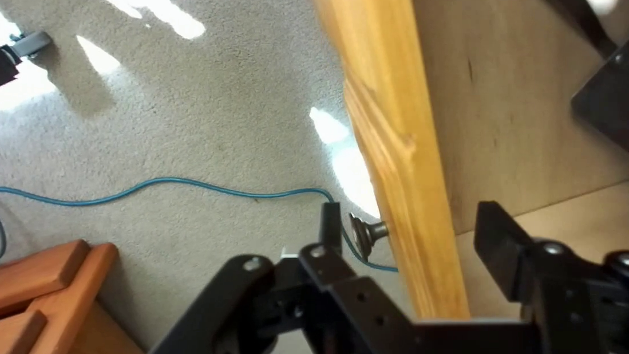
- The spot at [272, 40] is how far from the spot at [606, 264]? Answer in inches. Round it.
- About 29 inches apart.
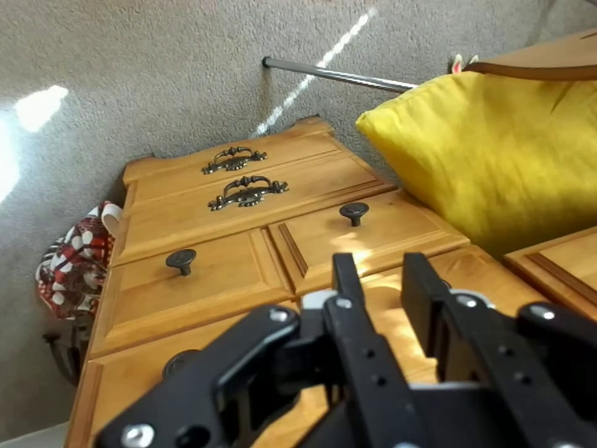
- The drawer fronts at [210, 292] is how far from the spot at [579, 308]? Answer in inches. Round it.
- About 12 inches apart.
